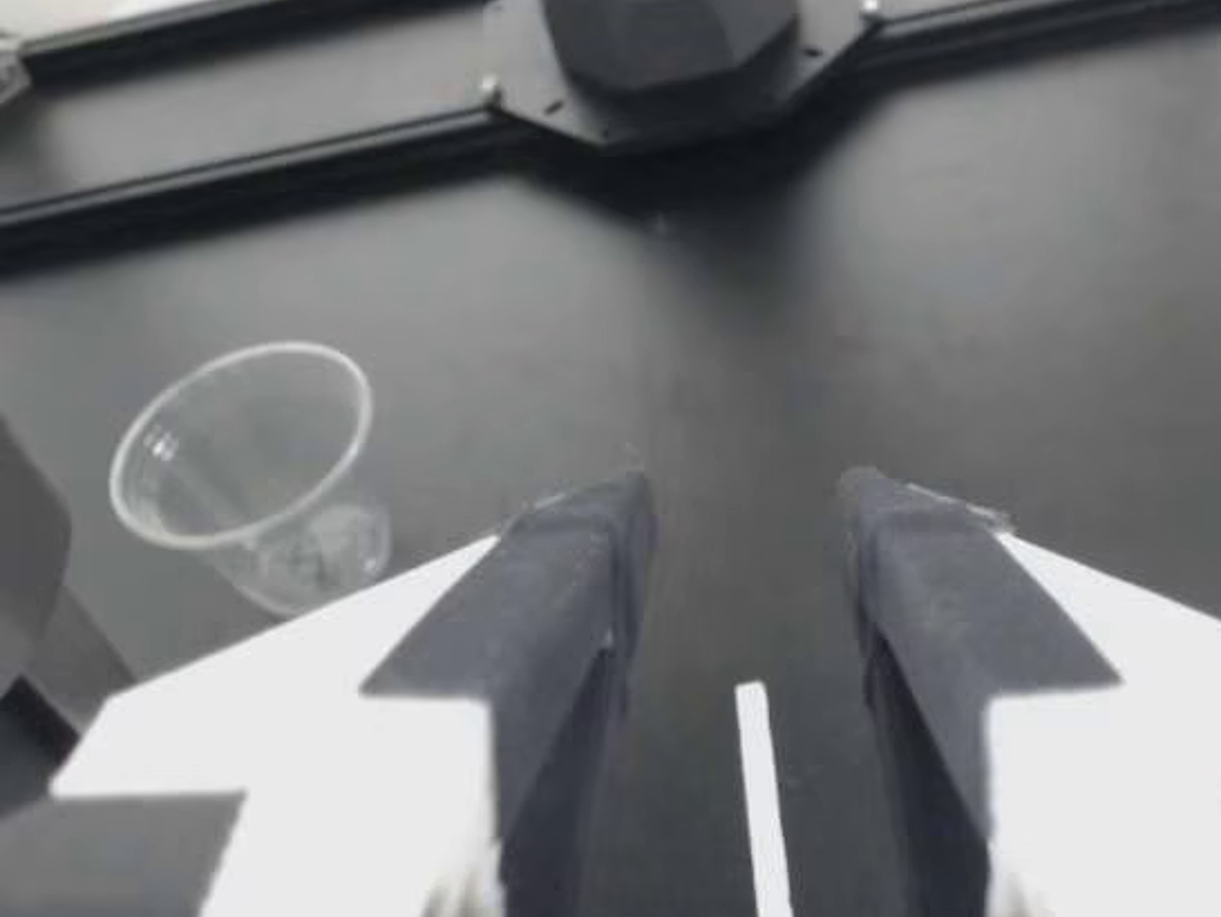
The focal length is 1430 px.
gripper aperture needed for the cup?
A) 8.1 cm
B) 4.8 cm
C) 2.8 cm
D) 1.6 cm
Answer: A
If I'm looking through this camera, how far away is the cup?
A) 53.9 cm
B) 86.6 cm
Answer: A
